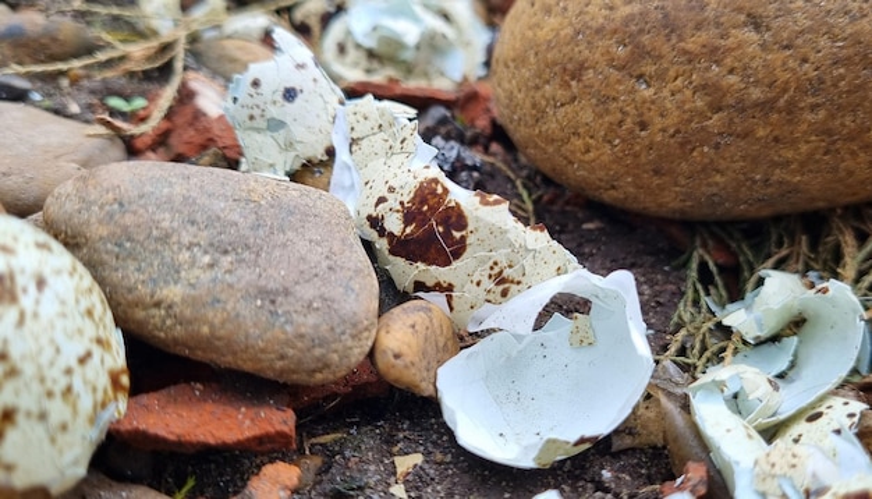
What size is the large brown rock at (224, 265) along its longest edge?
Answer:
Roughly 1.5 inches.
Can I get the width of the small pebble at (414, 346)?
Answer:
Around 0.4 inches across.
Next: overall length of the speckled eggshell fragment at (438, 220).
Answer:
Looks like 1.2 inches.
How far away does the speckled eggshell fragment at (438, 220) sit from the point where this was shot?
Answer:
It's roughly 7.1 inches from the lens.
